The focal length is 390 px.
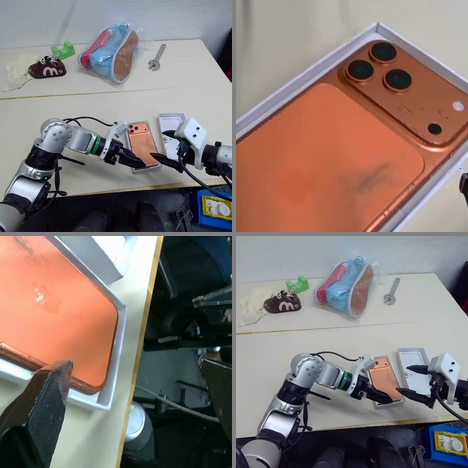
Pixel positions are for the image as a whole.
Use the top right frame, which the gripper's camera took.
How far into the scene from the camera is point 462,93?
0.212 meters

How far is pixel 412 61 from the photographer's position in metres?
0.222

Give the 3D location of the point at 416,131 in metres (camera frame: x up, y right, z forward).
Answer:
(-0.008, 0.031, 0.193)

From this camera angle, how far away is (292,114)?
192mm

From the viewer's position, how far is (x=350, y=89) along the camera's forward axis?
0.684 ft

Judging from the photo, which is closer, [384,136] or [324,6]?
[384,136]

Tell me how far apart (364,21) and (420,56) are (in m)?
0.048

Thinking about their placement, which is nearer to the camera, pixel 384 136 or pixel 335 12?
pixel 384 136

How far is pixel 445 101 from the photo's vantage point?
0.681 ft

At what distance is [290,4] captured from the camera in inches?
10.45

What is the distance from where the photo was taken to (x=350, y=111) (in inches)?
7.82

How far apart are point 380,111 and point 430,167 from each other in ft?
0.124

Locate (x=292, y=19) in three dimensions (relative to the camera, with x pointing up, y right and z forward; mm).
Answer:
(63, -39, 257)

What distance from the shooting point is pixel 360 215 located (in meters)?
0.162

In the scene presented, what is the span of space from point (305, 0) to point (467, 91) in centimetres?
12.2

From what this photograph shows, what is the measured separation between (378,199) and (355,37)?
0.361 feet
